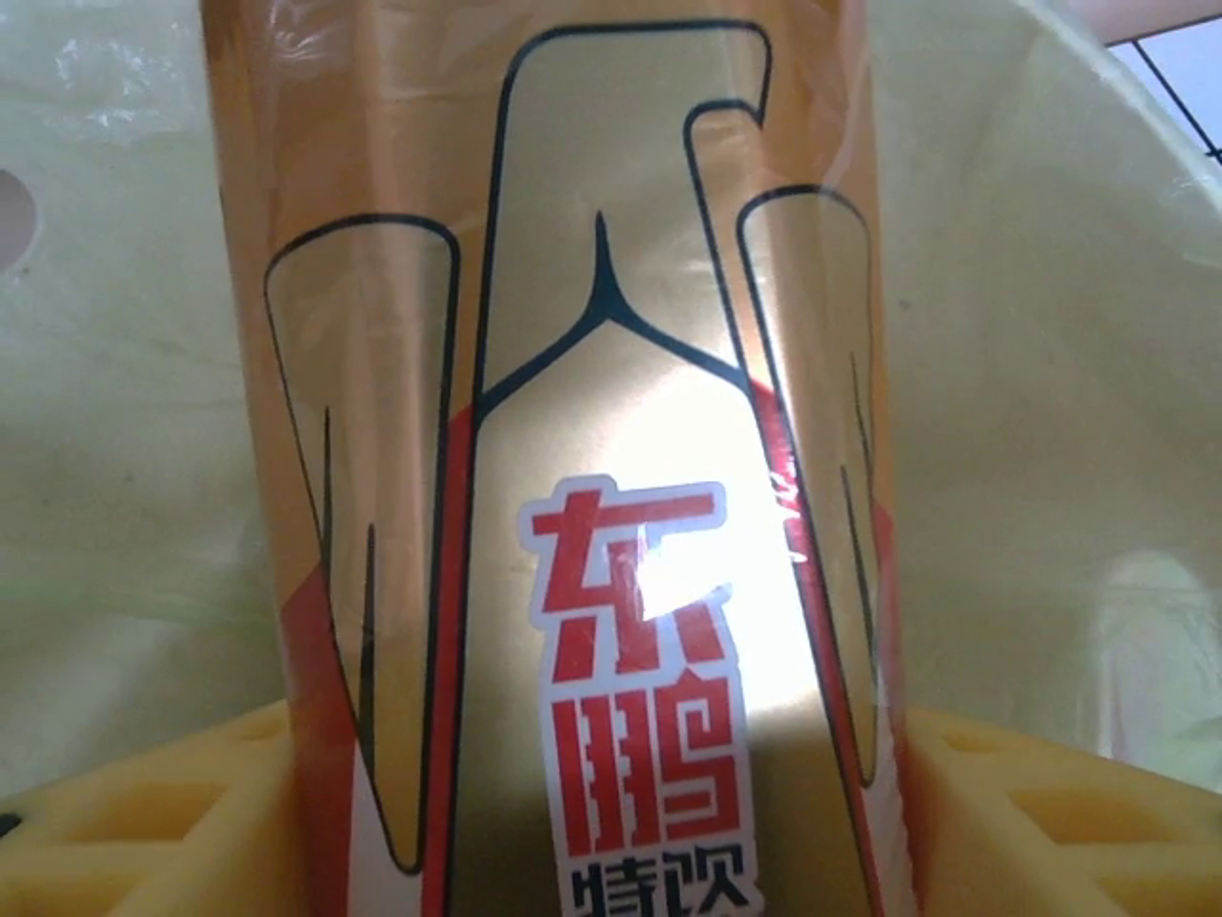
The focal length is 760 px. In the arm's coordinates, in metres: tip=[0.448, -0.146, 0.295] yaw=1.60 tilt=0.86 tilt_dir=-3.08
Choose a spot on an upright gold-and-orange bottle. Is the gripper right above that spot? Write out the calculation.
Upright gold-and-orange bottle: pixel (573, 478)
Going straight down, the gripper lands at: (618, 738)
Error right in the image ≈ -0.002 m
Error up in the image ≈ 0.020 m
Image right, in the arm's axes = (cos(yaw), sin(yaw)) = (cos(1.60), sin(1.60)) = (-0.029, 1.000)
Image up, in the arm's axes = (-sin(yaw), cos(yaw)) = (-1.000, -0.029)
Move = error right × image right + error up × image up = -0.002 × (-0.029, 1.000) + 0.020 × (-1.000, -0.029) = (-0.020, -0.003) m
New position = tip + move = (0.448, -0.146) + (-0.020, -0.003) = (0.428, -0.149) m
Distance to move = √((-0.020)² + (-0.003)²) = 0.02022 m
Lined up (within 0.02 m)? 0.02022 ≥ 0.02, so no
